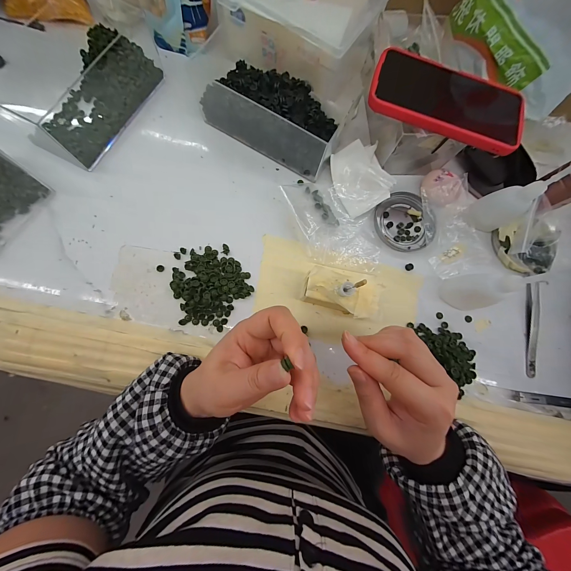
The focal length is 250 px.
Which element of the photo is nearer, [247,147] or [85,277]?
[85,277]

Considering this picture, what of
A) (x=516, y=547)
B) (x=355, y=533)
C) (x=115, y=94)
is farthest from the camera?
(x=115, y=94)

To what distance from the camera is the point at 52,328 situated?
0.258 meters

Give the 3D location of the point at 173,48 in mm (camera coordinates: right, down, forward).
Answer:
(-157, -332, 347)

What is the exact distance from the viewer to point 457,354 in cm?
28.0

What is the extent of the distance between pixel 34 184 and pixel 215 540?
38.8cm

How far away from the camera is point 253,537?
0.183 meters

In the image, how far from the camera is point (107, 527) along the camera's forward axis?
0.773 feet

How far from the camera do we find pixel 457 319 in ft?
0.995

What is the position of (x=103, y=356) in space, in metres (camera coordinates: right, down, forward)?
(-0.188, 0.074, 0.255)

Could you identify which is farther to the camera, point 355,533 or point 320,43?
point 320,43

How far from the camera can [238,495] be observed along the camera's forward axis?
0.208 m

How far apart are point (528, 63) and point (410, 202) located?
218mm

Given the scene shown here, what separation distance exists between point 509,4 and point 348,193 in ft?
0.987

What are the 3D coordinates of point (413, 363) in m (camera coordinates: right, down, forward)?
(0.094, 0.057, 0.182)

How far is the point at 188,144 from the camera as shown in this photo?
32.1cm

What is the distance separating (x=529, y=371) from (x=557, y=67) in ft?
1.230

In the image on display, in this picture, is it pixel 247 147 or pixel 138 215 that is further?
pixel 247 147

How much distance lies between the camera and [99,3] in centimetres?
32.3

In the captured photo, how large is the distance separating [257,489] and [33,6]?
0.645 m

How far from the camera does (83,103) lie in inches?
12.53

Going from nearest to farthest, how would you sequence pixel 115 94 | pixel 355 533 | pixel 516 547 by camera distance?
pixel 355 533, pixel 516 547, pixel 115 94

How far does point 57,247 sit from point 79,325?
9.7 centimetres
